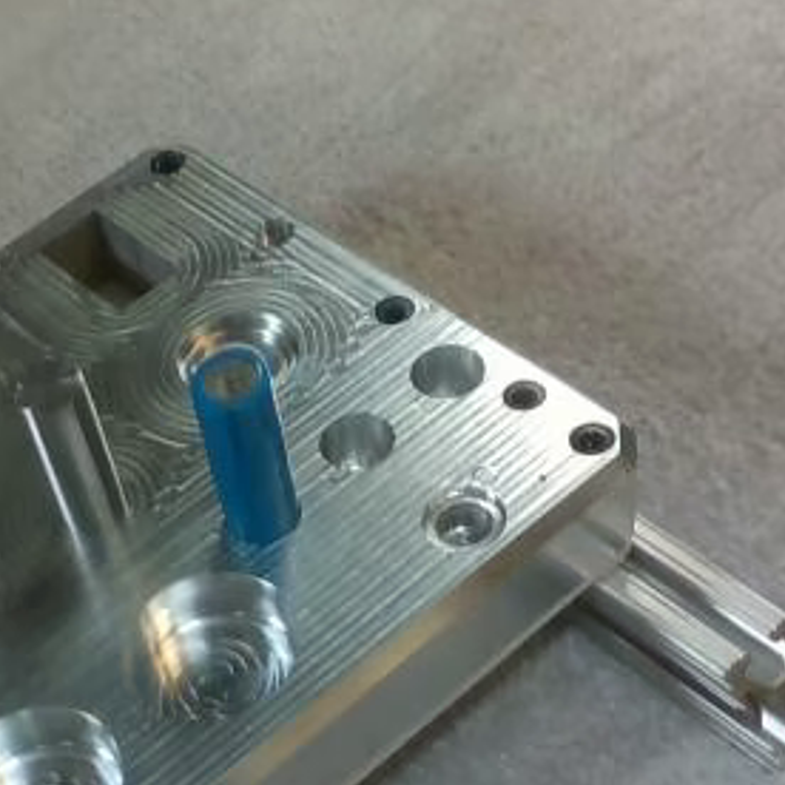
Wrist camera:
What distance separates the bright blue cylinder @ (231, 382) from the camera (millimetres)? 379
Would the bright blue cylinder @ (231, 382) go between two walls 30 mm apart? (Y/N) Y
